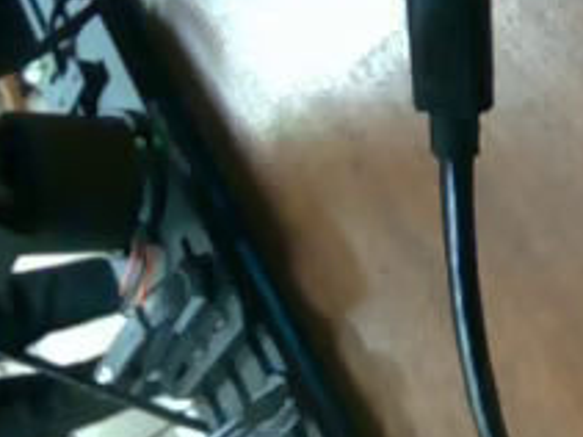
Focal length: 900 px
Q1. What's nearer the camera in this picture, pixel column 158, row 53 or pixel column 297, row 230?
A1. pixel column 297, row 230

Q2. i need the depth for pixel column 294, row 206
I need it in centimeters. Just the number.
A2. 38.3

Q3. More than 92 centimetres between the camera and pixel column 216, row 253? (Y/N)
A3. N

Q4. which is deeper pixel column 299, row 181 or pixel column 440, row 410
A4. pixel column 299, row 181

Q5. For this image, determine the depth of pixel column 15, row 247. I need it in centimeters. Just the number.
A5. 35.6

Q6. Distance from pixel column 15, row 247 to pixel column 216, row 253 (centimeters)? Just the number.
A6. 7.9

